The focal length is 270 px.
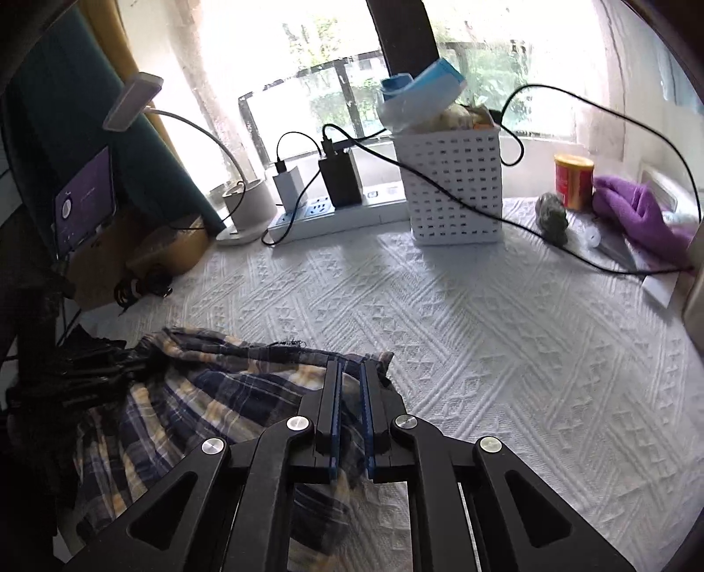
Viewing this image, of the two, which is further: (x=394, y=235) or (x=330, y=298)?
(x=394, y=235)

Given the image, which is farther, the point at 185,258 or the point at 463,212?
the point at 185,258

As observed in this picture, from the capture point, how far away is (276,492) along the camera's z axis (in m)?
0.052

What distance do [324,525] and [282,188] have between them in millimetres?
360

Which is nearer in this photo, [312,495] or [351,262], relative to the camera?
[312,495]

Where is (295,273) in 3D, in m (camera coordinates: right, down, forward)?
(-0.060, -0.028, 0.287)

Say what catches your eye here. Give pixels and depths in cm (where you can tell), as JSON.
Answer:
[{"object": "red can", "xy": [572, 181]}, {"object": "cable", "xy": [573, 254]}, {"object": "white perforated basket", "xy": [453, 185], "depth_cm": 20.3}]

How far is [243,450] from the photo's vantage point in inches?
2.66

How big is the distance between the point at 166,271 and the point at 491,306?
1.413 ft

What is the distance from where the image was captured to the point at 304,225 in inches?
12.75

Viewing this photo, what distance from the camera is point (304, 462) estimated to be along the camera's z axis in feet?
0.217

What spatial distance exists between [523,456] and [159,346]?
28.3 cm

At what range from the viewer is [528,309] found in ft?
0.555

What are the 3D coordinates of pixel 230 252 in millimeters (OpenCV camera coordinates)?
(-182, -71, 376)

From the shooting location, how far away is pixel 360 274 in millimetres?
254

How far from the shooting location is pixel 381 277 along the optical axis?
242 millimetres

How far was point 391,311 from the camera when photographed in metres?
0.210

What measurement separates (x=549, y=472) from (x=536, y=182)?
1.198 feet
